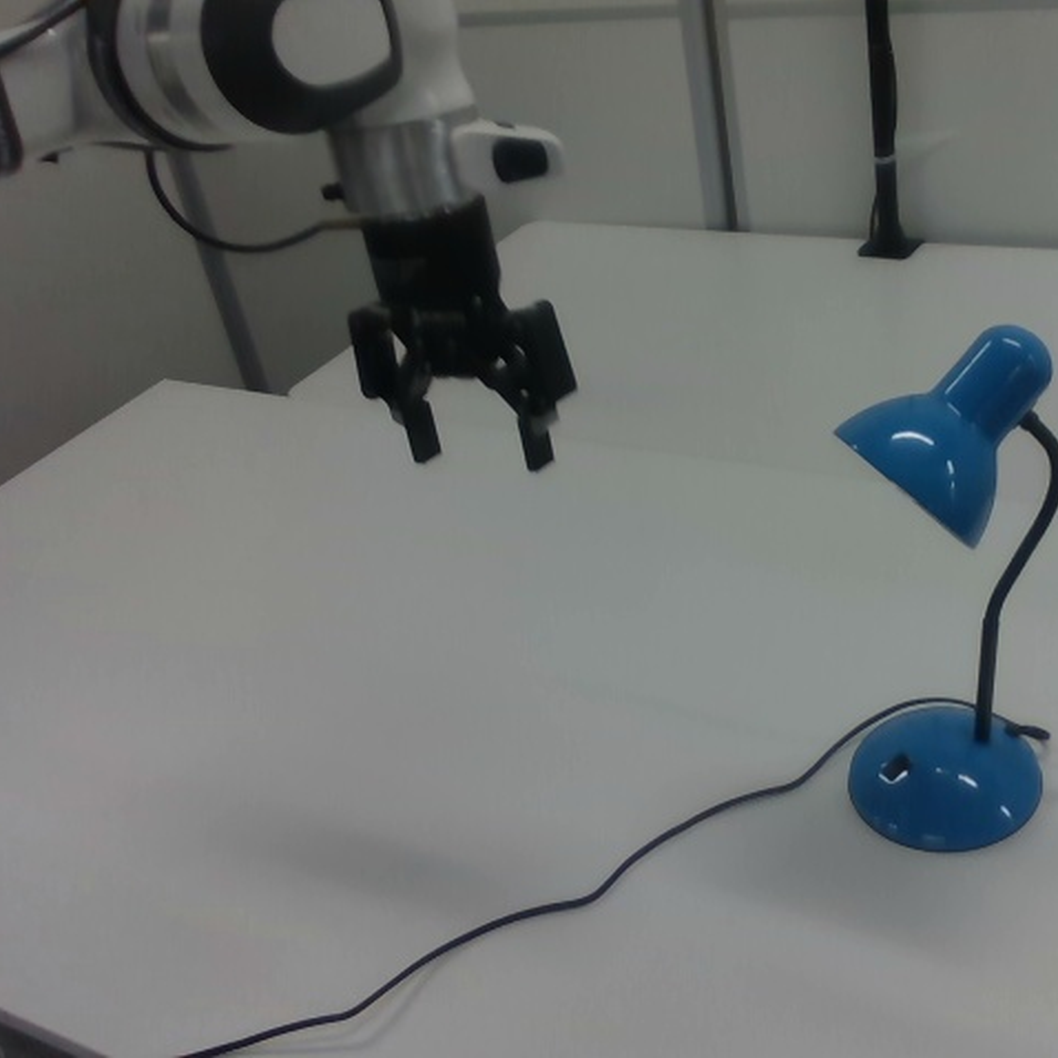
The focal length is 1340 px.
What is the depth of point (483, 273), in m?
0.789
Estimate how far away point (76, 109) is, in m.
0.698
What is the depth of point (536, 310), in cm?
78.8
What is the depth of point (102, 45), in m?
0.682
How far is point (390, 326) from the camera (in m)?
0.841
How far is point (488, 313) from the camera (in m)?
0.794
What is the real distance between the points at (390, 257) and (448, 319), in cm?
5.3
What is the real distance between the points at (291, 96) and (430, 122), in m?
0.096
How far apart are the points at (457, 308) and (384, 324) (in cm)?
6.9
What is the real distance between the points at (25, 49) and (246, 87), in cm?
12.6
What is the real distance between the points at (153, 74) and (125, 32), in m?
0.028
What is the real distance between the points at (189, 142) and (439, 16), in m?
0.150
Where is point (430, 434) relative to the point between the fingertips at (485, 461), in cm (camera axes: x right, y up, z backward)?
-3.9, 1.8, -1.8
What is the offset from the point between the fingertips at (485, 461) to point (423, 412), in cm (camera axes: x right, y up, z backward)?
-4.2, 3.2, -1.1
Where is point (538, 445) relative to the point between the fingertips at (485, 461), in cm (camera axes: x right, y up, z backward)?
3.8, 0.8, 3.8
